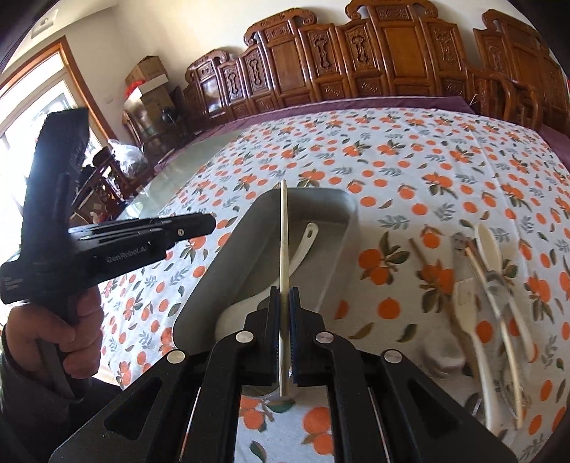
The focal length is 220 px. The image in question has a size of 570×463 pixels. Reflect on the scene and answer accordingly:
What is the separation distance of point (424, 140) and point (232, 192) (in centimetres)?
39.0

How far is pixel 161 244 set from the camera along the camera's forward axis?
0.110m

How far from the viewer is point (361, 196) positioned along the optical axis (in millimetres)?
282

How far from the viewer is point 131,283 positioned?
0.341m

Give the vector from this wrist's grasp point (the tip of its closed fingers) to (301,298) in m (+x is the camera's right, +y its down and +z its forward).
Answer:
(0.017, 0.022, 0.085)

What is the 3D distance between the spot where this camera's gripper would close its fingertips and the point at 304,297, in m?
0.088

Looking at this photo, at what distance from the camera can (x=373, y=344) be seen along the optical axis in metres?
0.159

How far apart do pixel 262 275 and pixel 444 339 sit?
203 millimetres

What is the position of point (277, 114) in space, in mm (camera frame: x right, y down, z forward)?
(-35, -736, 1130)

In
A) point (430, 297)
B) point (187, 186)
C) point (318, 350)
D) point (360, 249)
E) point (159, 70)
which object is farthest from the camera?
point (159, 70)

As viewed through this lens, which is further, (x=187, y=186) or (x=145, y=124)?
(x=145, y=124)

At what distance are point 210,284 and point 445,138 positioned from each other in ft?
1.547

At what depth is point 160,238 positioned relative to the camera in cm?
10.9

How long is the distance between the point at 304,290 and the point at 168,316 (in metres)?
0.189

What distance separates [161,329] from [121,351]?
0.335 feet

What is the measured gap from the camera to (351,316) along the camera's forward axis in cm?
18.4

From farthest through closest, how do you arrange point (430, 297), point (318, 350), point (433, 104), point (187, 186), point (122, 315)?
point (433, 104) → point (187, 186) → point (122, 315) → point (430, 297) → point (318, 350)

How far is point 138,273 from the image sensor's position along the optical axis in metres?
0.352

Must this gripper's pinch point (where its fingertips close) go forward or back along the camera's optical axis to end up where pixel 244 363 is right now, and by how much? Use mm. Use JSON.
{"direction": "back", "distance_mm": 60}

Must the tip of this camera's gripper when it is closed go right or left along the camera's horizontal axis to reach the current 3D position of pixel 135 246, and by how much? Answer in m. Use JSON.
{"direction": "left", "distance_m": 0.077}

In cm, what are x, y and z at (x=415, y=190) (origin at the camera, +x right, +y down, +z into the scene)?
(17.9, -6.9, 25.5)

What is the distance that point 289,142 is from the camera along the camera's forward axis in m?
0.484

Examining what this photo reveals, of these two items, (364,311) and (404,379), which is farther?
(364,311)

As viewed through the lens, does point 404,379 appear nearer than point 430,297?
Yes

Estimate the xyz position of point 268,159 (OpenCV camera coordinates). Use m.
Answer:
(-0.034, -0.179, 0.460)

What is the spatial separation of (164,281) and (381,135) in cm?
48.3

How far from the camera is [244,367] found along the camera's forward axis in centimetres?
6.8
